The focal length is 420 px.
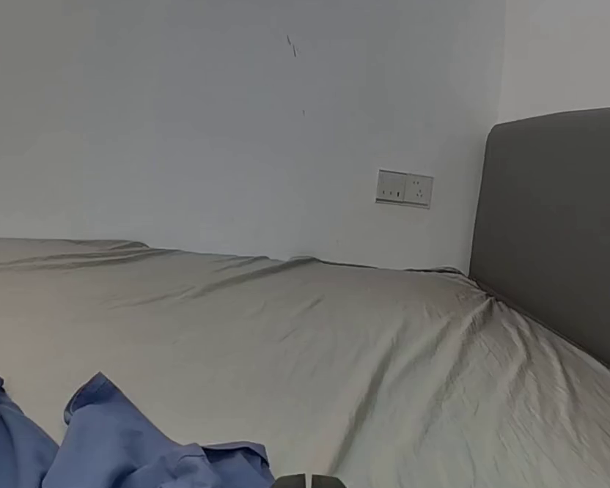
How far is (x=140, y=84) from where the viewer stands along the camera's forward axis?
1.17 meters

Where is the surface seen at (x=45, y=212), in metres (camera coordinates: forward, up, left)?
(1.216, 0.129, 0.858)

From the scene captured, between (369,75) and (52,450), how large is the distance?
122.1 cm

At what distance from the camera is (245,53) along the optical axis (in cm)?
117.8

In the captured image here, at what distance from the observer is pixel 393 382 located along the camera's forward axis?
21.28 inches

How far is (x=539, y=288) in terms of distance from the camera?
87.2cm

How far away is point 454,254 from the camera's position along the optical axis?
1313 mm

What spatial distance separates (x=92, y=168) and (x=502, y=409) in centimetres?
126.8

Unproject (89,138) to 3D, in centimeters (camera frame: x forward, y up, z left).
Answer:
(118.8, 34.9, 67.7)

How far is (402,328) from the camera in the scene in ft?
2.49

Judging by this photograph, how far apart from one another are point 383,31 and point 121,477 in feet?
4.27

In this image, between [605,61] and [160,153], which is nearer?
[605,61]

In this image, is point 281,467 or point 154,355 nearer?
point 281,467

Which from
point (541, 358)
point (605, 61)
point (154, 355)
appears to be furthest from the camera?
point (605, 61)

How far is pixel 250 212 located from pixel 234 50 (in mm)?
500

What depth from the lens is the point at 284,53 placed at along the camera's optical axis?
1.19m

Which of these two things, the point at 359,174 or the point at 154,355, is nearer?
the point at 154,355

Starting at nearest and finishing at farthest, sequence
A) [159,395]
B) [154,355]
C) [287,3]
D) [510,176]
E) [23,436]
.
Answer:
[23,436], [159,395], [154,355], [510,176], [287,3]

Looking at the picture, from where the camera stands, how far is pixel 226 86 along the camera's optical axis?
1.19 metres

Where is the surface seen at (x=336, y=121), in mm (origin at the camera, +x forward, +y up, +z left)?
(1228, 373, -94)

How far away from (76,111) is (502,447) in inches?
54.78

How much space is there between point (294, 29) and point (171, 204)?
0.65 m

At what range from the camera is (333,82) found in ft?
3.96
